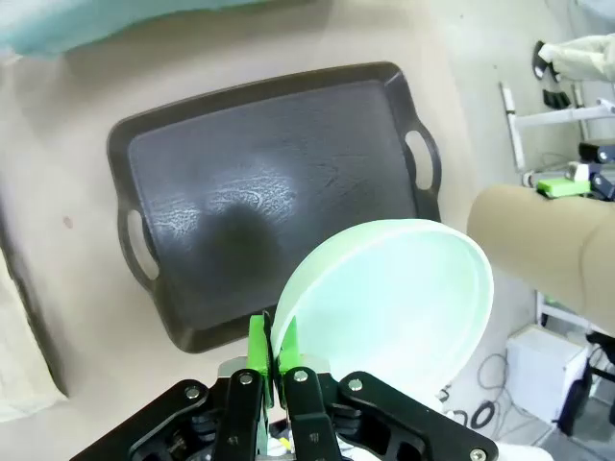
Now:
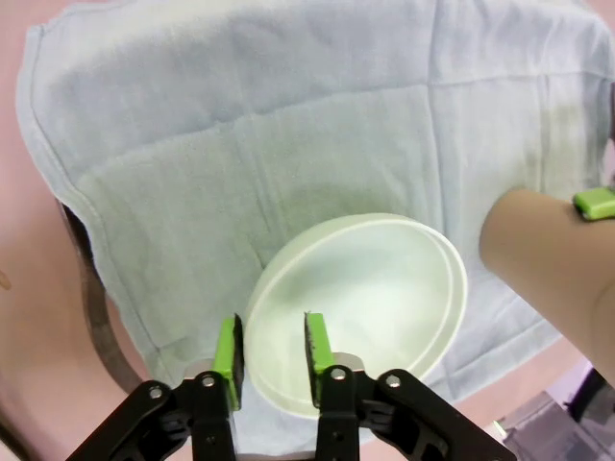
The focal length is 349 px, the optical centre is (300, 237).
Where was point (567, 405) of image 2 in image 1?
[556, 422]
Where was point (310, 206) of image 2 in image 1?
[219, 180]
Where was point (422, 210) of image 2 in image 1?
[276, 181]
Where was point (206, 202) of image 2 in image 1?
[174, 179]
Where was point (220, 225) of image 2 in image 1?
[180, 189]
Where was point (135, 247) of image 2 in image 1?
[142, 199]
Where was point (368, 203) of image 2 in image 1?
[247, 178]
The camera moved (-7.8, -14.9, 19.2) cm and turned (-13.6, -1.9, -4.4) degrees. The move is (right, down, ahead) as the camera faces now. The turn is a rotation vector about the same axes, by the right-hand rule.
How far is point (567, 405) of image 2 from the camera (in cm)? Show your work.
Same point in image 1: (556, 422)
Lens distortion: too large to triangulate
Estimated depth ~ 145.4 cm
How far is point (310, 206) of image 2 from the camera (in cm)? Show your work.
Same point in image 1: (219, 180)
Lens distortion: small
Corrected for the turn = (219, 180) rotated by (13.6, 1.9, 4.4) degrees = (234, 84)
Disparity in y = 84 - 206 = -122 px
Pixels from centre = 84 - 237 = -153 px
Depth = (focal length * move down - pixels from centre * move ahead) / disparity = (349 * (-14.9) - (-153) * 19.2) / (-122) = (-5200.1 - (-2937.6)) / (-122) = -2262.5 / (-122) = 18.5 cm
